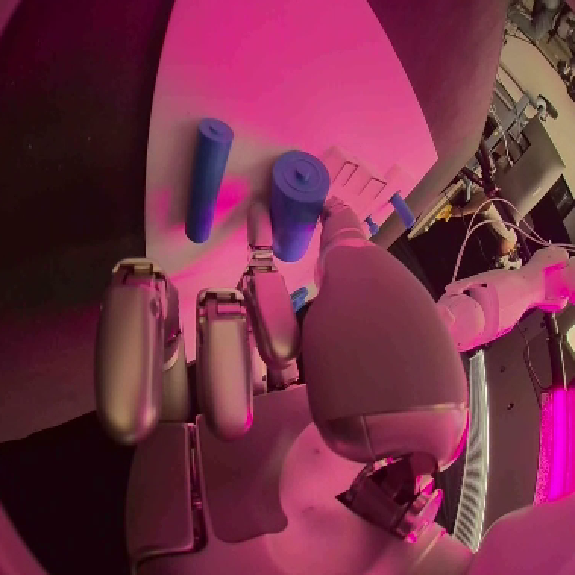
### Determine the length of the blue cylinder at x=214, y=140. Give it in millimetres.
47 mm.

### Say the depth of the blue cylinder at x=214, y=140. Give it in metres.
Around 0.063 m.

